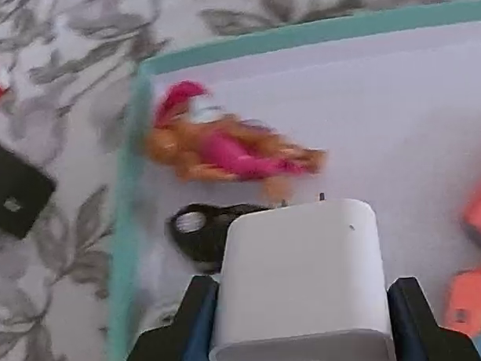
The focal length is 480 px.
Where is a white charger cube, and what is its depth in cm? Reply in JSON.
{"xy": [304, 312], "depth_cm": 9.8}
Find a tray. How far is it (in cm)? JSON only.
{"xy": [413, 100], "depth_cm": 23.2}
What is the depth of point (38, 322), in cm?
22.4
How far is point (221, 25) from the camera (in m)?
0.282
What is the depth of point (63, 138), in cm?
27.3
